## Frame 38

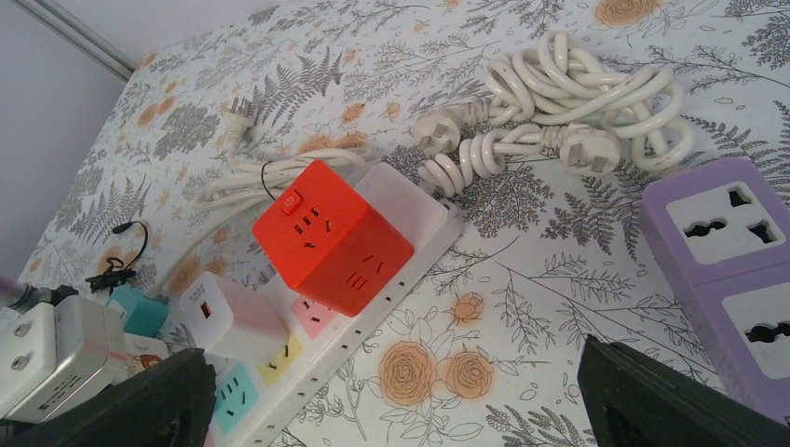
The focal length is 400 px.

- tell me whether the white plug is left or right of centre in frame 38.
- Left
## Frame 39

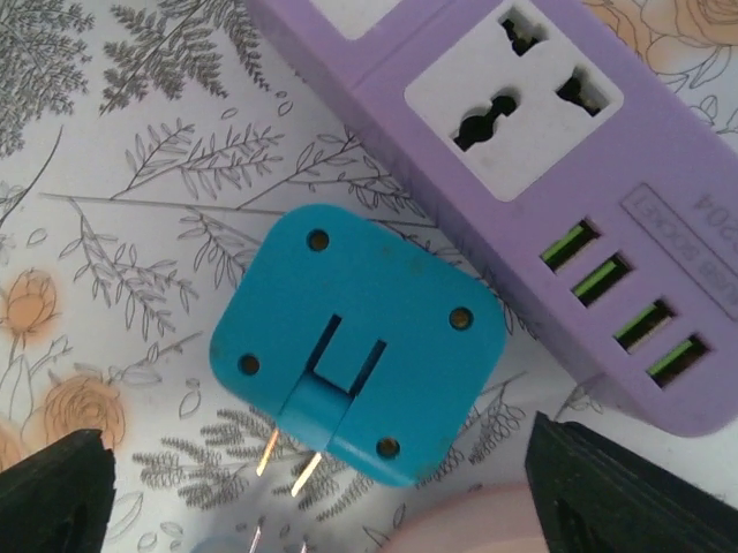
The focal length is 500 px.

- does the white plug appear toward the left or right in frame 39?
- Right
